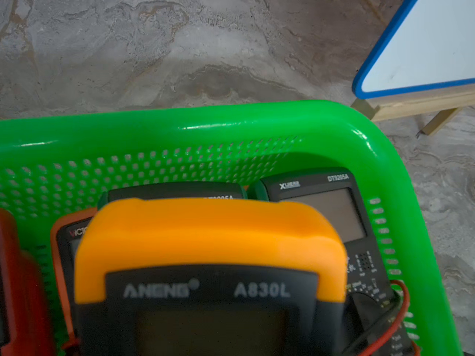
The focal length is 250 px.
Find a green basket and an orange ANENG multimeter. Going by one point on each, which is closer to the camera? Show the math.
Green basket: pixel (128, 129), depth ≈ 12.7 cm
Orange ANENG multimeter: pixel (205, 237), depth ≈ 5.5 cm
Compare the depths: 5.5 < 12.7
Closer: orange ANENG multimeter
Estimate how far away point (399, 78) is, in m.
0.192
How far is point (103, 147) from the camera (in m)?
0.126
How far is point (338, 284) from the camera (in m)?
0.060
